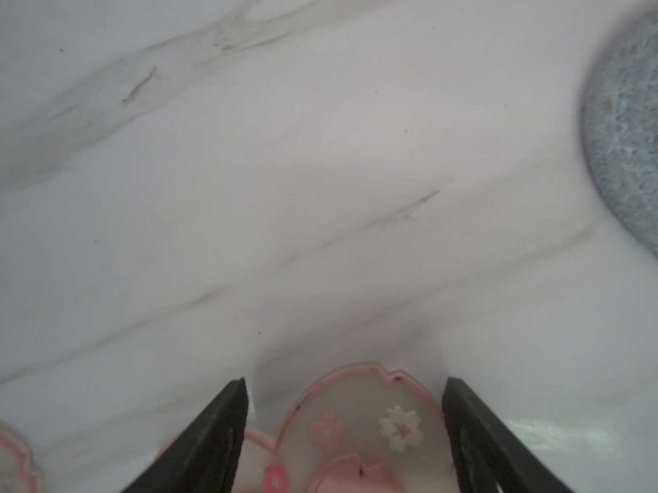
Query: If you stretched a string from pixel (311, 164) straight to pixel (354, 432), how long would it be (cm)? Tell me briefly.
Result: Around 9.5 cm, point to point.
Query: Between pixel (18, 236) and pixel (432, 220), how far is it (cm)? Tell me briefly.
Result: I'd say 17.5 cm.
Query: depth of pixel (311, 164)
Report lengths in cm. Tell me briefly.
Result: About 11.1 cm from the camera.
Query: At what distance from the camera does pixel (568, 89) appear (cm)? Tell me briefly.
Result: Somewhere near 9.8 cm.
Query: is pixel (18, 236) more distant from the lens than pixel (354, 432)
Write 1 for yes and 0 for no.
Result: 1
